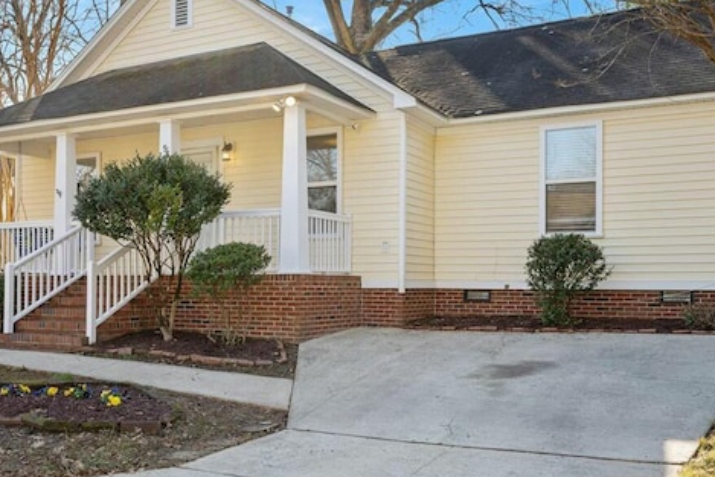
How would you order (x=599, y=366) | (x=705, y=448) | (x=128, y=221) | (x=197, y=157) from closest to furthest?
(x=705, y=448) < (x=599, y=366) < (x=128, y=221) < (x=197, y=157)

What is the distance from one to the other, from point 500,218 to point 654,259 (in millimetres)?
2331

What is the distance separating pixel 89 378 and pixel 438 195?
6.42 m

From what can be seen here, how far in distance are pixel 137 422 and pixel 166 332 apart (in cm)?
387

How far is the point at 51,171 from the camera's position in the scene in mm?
14885

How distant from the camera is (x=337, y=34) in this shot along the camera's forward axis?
22.7 metres

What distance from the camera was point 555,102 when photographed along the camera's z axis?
37.7 feet

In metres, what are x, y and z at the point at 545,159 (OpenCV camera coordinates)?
(2.86, -1.21, 11.66)

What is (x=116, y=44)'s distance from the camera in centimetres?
1427

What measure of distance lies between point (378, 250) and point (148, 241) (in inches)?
138

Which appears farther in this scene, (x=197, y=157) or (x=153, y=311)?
(x=197, y=157)

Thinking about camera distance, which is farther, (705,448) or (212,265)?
(212,265)

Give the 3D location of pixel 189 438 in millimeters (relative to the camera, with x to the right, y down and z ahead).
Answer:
(-1354, 1611, 6208)

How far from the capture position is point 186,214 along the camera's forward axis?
9.51 m

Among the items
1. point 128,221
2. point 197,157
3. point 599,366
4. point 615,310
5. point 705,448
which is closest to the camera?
point 705,448

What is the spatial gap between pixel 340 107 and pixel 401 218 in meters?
1.87

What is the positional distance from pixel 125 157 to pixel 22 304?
142 inches

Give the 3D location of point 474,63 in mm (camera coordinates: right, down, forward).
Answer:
(2136, -3191, 13878)

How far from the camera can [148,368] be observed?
8.67 meters

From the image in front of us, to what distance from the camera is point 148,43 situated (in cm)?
1396

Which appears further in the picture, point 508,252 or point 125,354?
point 508,252

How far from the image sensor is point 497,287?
1197cm

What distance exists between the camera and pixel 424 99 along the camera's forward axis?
12612 mm
